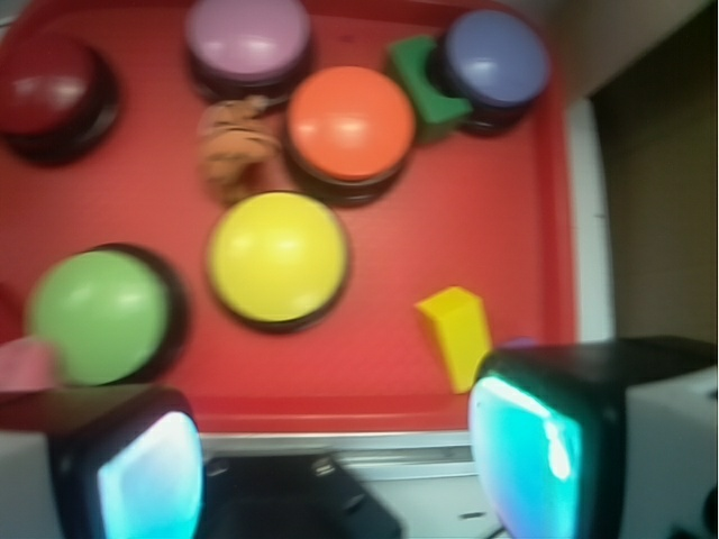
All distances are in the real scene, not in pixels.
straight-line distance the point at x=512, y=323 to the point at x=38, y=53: 360 mm
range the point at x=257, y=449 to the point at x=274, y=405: 28 mm
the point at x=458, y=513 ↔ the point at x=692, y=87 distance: 311 mm
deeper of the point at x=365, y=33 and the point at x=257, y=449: The point at x=365, y=33
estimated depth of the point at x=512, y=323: 257 mm
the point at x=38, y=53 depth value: 208 mm
